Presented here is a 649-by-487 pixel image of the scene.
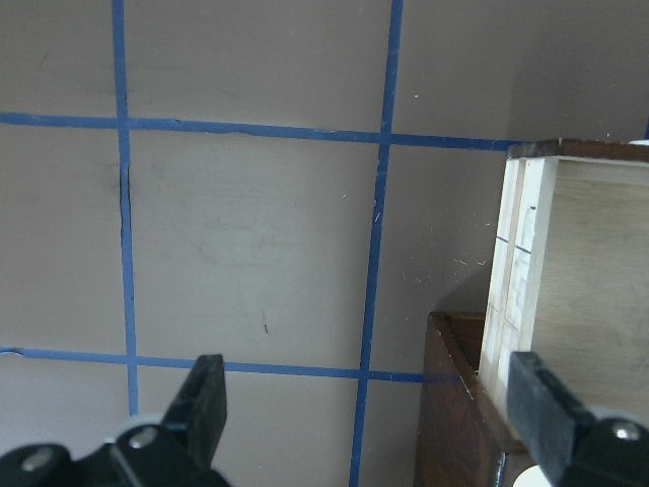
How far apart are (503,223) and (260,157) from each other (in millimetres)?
224

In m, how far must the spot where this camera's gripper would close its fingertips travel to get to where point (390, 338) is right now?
0.32

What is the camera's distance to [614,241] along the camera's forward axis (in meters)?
0.33

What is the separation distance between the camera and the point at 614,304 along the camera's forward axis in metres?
0.34

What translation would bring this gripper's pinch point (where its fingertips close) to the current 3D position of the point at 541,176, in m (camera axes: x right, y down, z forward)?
(0.108, -0.077, 0.114)

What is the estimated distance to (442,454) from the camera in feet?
1.29

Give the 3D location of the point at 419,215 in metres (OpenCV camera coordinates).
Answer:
(0.081, -0.025, 0.446)

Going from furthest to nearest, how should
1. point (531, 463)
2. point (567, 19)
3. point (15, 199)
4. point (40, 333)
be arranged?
point (40, 333) > point (15, 199) > point (567, 19) > point (531, 463)

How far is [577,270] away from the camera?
1.091ft

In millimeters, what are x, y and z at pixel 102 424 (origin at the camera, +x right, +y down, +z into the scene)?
(-243, 193, 501)

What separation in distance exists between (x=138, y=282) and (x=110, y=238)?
50mm

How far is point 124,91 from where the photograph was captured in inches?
16.69

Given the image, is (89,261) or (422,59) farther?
(89,261)

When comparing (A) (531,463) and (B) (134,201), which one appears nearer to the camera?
(A) (531,463)

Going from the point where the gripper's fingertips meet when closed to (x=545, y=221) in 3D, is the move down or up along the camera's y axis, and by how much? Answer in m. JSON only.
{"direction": "up", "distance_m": 0.051}

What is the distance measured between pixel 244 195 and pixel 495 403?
0.28 metres

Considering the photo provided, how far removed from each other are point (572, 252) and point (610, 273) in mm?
31

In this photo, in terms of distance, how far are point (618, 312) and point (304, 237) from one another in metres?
0.26

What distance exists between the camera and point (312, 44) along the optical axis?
0.41 metres

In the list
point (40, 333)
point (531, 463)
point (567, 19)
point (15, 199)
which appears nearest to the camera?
point (531, 463)

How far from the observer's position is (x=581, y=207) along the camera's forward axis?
1.069ft

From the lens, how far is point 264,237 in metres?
0.45

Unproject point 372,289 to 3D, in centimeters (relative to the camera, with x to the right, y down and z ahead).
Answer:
(3.9, 4.6, 46.2)

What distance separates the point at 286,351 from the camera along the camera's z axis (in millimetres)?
478

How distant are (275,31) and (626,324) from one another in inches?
14.21

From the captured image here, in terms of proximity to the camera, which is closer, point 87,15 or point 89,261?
point 87,15

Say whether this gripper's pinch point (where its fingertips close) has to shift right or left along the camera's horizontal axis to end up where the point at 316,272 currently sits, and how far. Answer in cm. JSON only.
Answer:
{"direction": "left", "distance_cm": 2.7}
